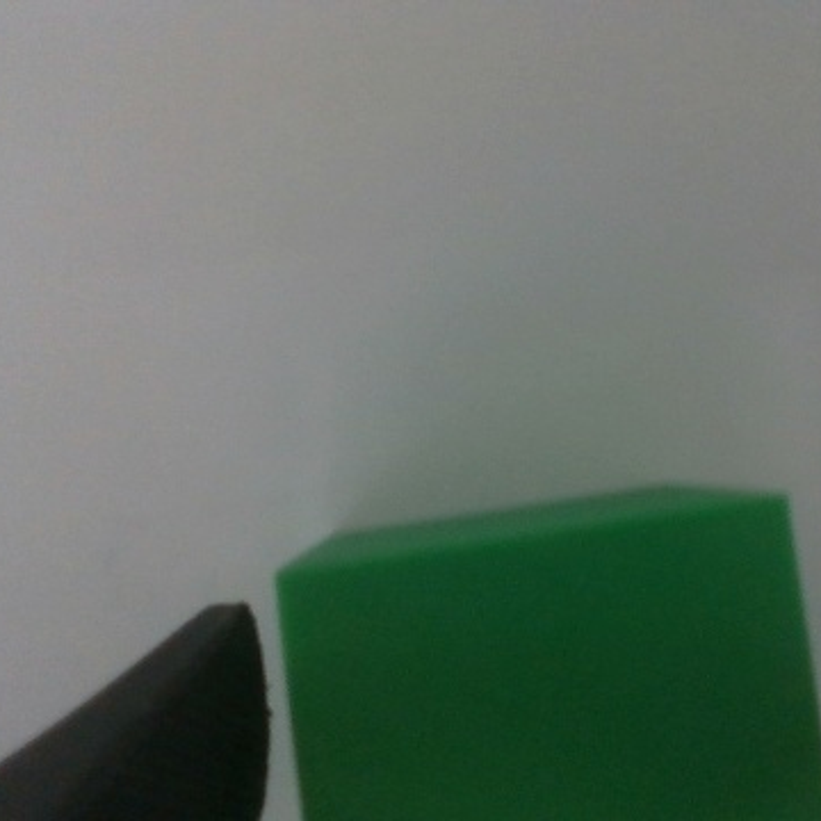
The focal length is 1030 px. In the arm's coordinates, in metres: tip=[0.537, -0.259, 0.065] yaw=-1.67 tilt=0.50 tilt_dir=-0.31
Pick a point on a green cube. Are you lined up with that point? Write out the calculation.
Green cube: pixel (555, 669)
Spot straight below the gripper: (597, 663)
Gap right in the picture ~ -0.006 m
Gap up in the picture ~ 0.000 m
Picture right, in the arm's axes = (cos(yaw), sin(yaw)) = (cos(-1.67), sin(-1.67)) = (-0.099, -0.995)
Picture up, in the arm's axes = (-sin(yaw), cos(yaw)) = (0.995, -0.099)
Move = gap right * picture right + gap up * picture up = -0.006 * (-0.099, -0.995) + 0.000 * (0.995, -0.099) = (0.001, 0.006) m
New position = tip + move = (0.537, -0.259) + (0.001, 0.006) = (0.538, -0.253) m
Length of the move = sqrt(0.001**2 + 0.006**2) = 0.006 m
Lined up (within 0.02 m)? 0.006 < 0.02, so yes
